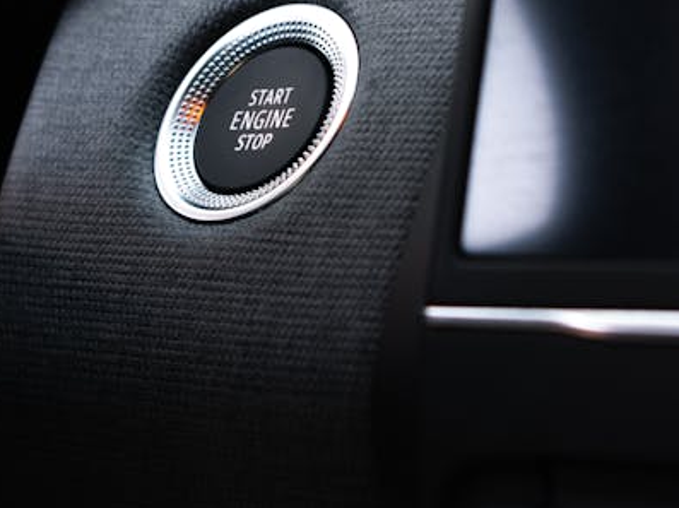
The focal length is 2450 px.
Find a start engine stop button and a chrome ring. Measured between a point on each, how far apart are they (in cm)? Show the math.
Start engine stop button: pixel (257, 112), depth ≈ 39.5 cm
Chrome ring: pixel (216, 72), depth ≈ 40.6 cm
Difference across the image ≈ 0.9 cm
Depth difference = 40.6 - 39.5 = 1.1 cm
Straight-line distance = √(difference across the image² + depth difference²) = √(0.9² + 1.1²) = 1.4 cm
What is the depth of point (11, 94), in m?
0.463
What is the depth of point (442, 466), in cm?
30.4
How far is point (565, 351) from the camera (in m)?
0.299
